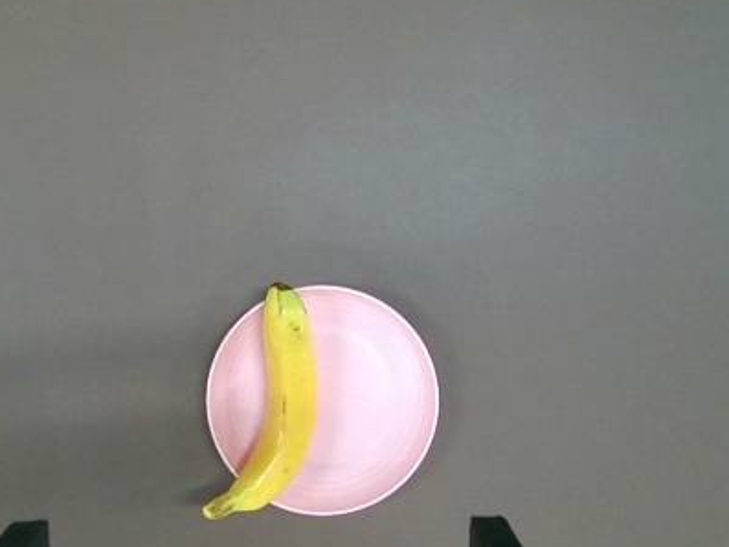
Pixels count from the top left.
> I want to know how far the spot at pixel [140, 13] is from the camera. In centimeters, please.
59.8 cm
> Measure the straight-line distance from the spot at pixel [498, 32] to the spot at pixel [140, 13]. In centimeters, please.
30.8 cm
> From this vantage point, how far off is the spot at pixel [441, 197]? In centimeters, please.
62.1 cm
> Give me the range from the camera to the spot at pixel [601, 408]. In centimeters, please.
63.8 cm
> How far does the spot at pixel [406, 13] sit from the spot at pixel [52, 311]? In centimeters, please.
40.3 cm
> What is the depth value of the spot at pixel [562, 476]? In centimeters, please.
63.9 cm
